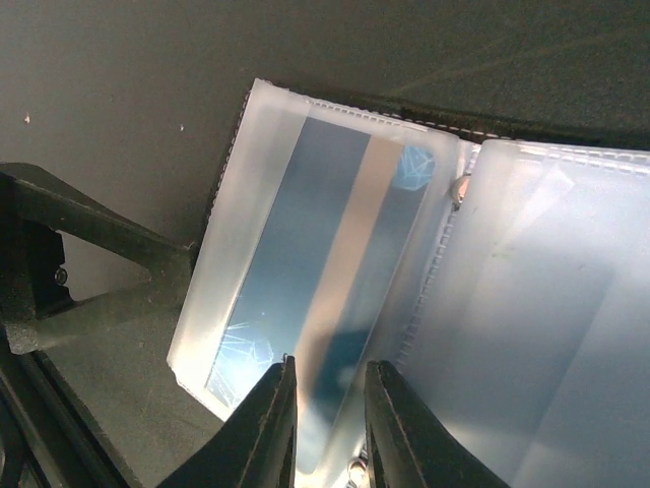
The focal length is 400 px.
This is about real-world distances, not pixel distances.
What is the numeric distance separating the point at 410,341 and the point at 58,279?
0.130 m

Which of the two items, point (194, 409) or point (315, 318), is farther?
point (194, 409)

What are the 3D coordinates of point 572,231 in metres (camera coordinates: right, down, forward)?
(0.047, -0.003, 0.074)

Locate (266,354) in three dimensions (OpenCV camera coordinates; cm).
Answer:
(-1.5, 2.9, 10.8)

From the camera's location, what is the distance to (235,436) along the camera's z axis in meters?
0.061

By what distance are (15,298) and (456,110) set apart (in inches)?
5.92

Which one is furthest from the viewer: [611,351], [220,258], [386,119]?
[220,258]

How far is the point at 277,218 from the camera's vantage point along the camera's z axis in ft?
0.350

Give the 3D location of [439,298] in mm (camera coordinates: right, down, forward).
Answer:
(26, 11, 86)

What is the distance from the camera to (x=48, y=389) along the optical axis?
213mm

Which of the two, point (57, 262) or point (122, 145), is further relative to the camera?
point (122, 145)

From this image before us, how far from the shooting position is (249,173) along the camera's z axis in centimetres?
11.4

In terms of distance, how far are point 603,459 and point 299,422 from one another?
0.212 ft

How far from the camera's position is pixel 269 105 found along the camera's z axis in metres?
0.110

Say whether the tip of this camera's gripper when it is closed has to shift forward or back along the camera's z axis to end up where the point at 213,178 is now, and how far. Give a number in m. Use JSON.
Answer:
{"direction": "forward", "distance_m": 0.045}

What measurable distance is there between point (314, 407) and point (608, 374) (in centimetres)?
6.3

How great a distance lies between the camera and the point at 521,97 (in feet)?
0.280

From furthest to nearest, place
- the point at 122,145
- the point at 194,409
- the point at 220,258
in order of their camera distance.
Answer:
the point at 122,145, the point at 194,409, the point at 220,258

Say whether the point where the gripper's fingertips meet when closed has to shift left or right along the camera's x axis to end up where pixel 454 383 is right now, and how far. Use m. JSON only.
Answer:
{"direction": "right", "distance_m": 0.026}

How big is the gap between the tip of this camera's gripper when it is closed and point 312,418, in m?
0.011

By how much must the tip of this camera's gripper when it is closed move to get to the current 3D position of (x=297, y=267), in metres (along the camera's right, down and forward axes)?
(-0.009, -0.027, 0.007)

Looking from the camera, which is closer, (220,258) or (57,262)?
(220,258)

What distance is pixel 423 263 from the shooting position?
3.41 inches

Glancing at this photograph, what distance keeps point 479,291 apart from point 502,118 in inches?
1.52

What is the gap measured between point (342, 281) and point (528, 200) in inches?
1.71

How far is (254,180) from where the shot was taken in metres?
0.112

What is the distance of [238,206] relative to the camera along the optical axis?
11.6 centimetres
